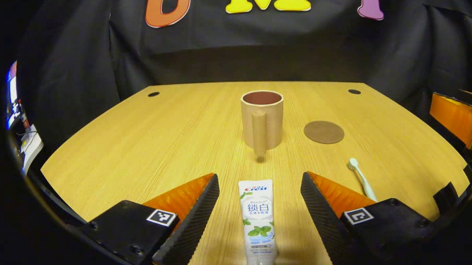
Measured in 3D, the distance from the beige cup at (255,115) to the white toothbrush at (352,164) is 18.4 centimetres.
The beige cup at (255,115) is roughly 6.6 centimetres across.
